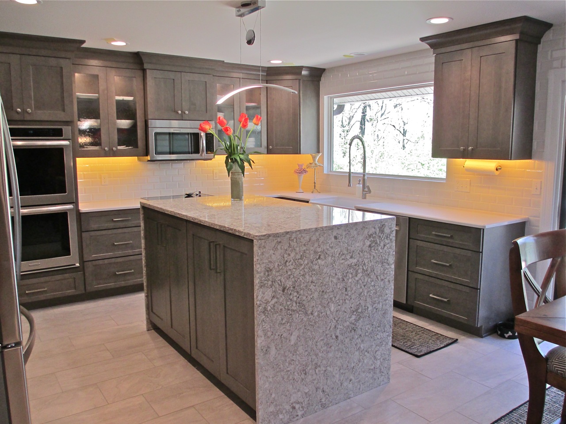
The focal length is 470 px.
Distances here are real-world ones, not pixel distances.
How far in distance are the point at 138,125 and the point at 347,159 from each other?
239 centimetres

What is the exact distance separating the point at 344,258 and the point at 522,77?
2.15 meters

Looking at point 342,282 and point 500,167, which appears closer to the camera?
point 342,282

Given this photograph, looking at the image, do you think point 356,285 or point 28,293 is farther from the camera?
point 28,293

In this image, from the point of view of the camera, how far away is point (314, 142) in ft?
18.6

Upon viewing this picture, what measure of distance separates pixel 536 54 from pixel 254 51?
242cm

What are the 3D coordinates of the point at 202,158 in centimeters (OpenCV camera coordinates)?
(-87, -58, 506)

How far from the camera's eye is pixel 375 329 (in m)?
2.69

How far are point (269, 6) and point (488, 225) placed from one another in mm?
2153

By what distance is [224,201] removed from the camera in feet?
11.5

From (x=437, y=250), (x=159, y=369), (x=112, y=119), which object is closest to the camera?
(x=159, y=369)

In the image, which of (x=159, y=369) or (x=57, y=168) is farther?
(x=57, y=168)

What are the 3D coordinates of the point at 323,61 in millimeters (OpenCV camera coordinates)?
(440, -1620, 5008)

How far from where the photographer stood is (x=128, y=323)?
3836mm

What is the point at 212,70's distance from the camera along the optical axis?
16.5ft

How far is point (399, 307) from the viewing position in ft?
13.6

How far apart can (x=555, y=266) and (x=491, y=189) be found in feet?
6.23

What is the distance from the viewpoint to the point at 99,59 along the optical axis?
4434 mm

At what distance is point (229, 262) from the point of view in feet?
8.03

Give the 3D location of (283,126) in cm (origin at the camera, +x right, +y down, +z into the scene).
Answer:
(1, -101, 552)

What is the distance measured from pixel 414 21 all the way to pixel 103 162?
3.30 m

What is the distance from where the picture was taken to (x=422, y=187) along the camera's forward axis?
15.0 ft

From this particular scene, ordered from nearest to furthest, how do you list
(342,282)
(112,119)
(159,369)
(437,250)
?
(342,282) → (159,369) → (437,250) → (112,119)
